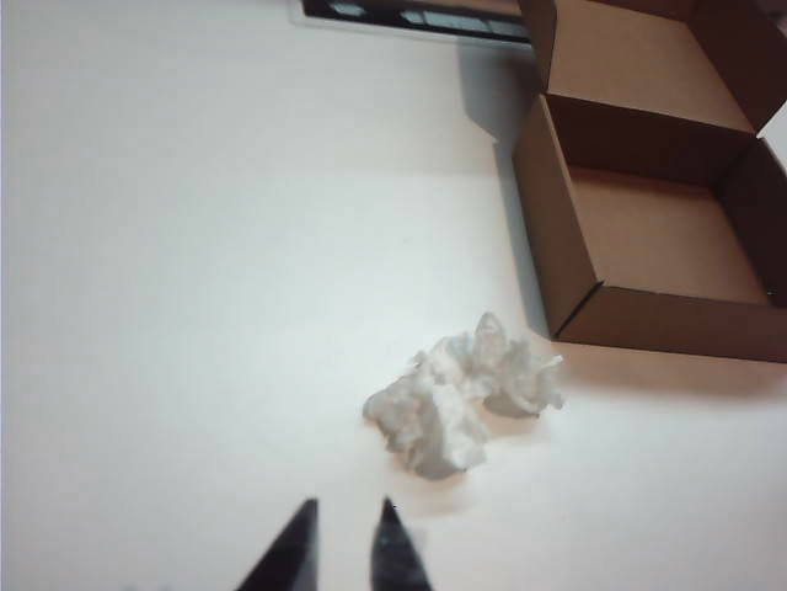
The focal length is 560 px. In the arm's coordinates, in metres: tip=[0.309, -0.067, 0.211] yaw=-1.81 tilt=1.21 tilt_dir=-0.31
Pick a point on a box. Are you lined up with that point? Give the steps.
Box: pixel (652, 246)
Spot straight below the gripper: below the image
Offset right in the image ≈ 0.243 m
Offset up in the image ≈ 0.289 m
Image right, in the arm's axes = (cos(yaw), sin(yaw)) = (cos(-1.81), sin(-1.81)) = (-0.237, -0.972)
Image up, in the arm's axes = (-sin(yaw), cos(yaw)) = (0.972, -0.237)
Move = offset right × image right + offset up × image up = 0.243 × (-0.237, -0.972) + 0.289 × (0.972, -0.237) = (0.223, -0.305) m
Goal = tip + move = (0.309, -0.067) + (0.223, -0.305) = (0.532, -0.372) m
Distance to move = √(0.223² + (-0.305)²) = 0.378 m
Lined up (within 0.02 m)? 0.378 ≥ 0.02, so no
